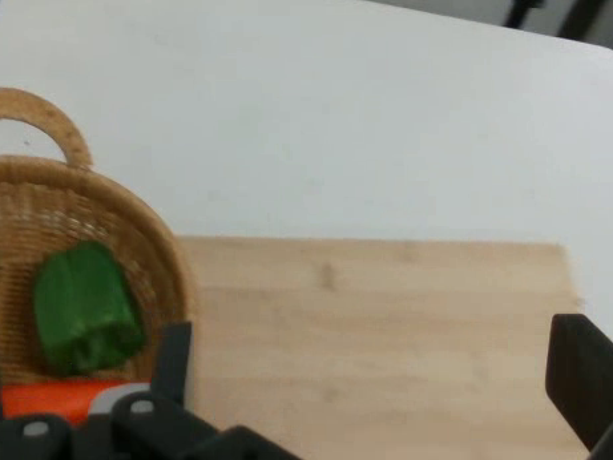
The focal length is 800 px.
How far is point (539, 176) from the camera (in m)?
0.70
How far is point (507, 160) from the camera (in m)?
0.70
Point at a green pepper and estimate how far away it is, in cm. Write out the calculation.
Position in the image: (91, 329)
Edge pixels: (66, 251), (102, 368)
Apparent span = √((102 - 66)² + (368 - 251)²) = 122 px
Actual span ≈ 8.1 cm
Distance from the camera = focal length · actual span / apparent span = 800 · 8.1 / 122 = 53.1 cm
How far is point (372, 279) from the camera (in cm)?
61.6
